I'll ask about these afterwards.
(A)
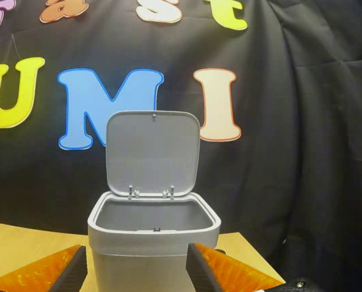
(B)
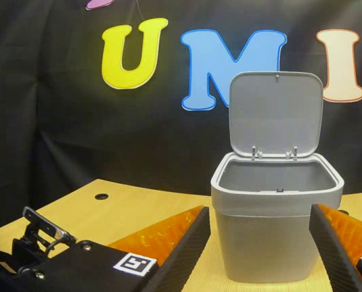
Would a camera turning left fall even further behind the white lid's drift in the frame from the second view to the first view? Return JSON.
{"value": "no"}

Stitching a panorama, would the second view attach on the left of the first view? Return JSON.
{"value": "yes"}

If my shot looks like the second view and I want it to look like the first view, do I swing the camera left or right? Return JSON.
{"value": "right"}

